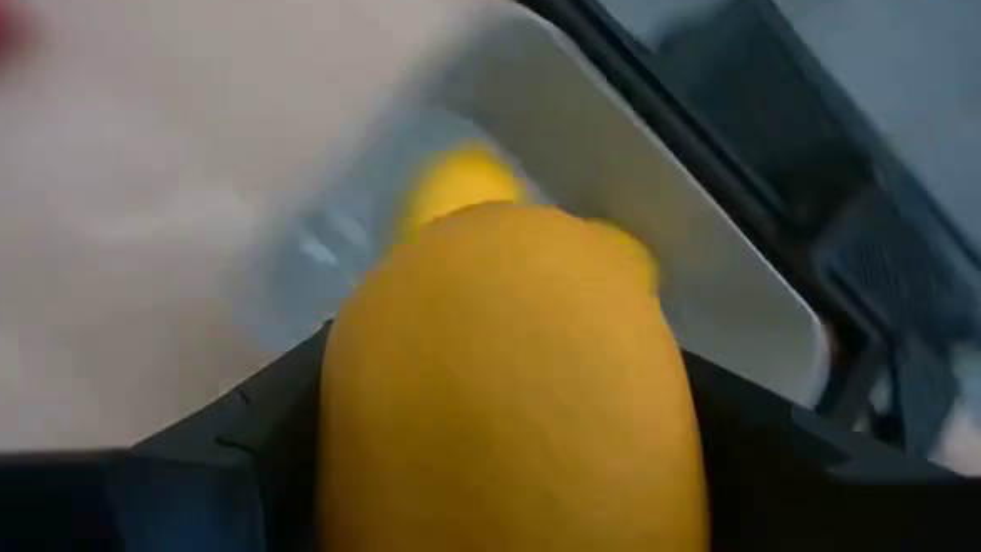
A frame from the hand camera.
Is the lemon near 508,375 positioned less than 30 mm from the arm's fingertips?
nope
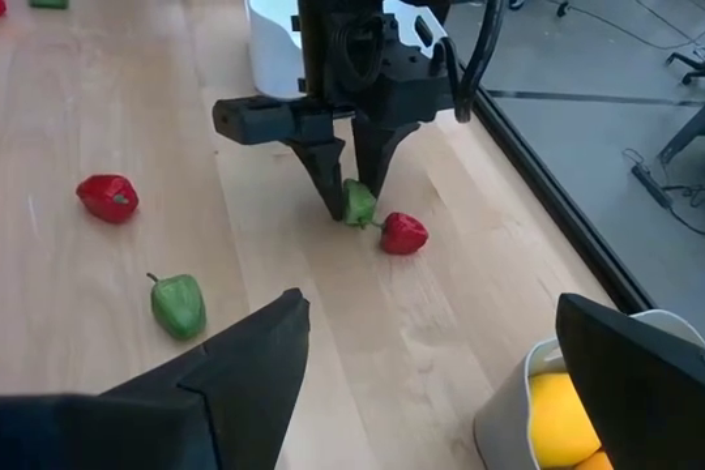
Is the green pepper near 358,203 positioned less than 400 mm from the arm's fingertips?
yep
